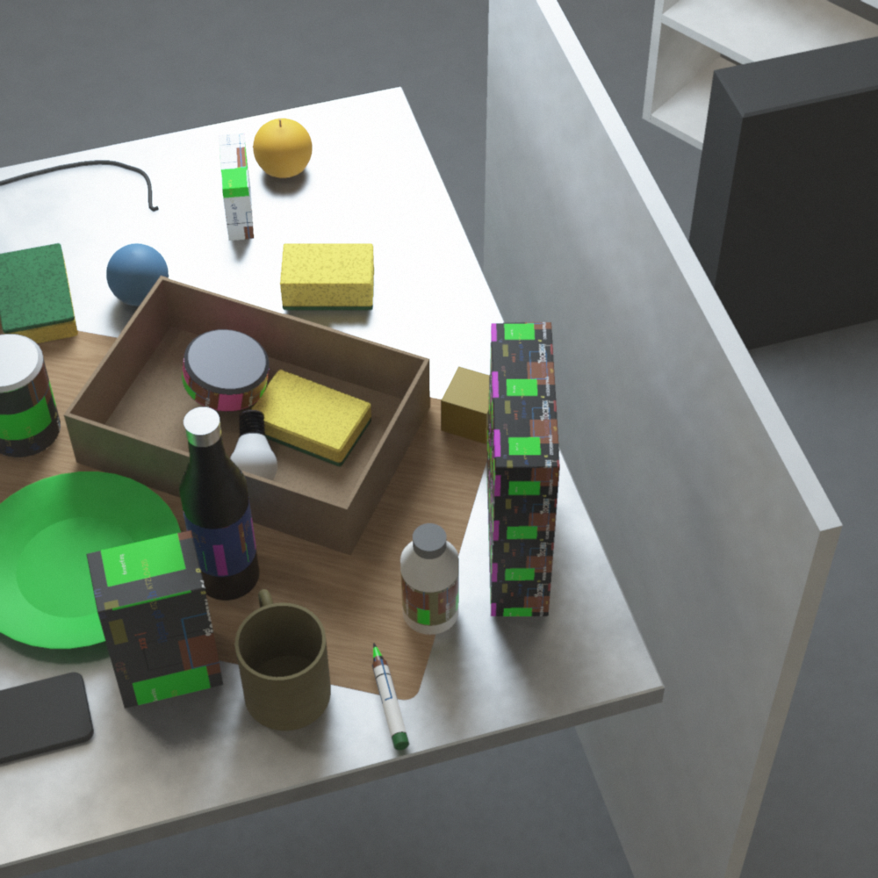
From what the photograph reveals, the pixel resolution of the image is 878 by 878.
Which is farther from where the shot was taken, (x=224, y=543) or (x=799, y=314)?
(x=799, y=314)

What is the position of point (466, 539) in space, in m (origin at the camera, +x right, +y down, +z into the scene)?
(0.027, 0.097, 1.723)

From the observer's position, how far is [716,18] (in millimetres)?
3151

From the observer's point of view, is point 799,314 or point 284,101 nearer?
point 799,314

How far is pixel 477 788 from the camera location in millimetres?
2495

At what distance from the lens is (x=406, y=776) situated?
98.70 inches

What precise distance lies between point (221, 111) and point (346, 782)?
2048mm

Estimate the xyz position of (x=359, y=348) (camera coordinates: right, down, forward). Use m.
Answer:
(-0.080, -0.091, 1.794)

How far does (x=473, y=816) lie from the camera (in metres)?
2.47

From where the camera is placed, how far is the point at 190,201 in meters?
2.02

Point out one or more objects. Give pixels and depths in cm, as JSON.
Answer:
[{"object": "box", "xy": [155, 618], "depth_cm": 151.4}]

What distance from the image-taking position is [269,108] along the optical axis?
3385mm

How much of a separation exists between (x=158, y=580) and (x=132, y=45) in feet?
7.28

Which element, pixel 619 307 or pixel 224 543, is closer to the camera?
pixel 224 543

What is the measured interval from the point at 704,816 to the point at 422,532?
24.65 inches

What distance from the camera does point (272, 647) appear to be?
162.2 centimetres

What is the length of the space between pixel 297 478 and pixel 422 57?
1883 mm

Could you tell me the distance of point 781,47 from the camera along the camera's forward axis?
310.1 cm
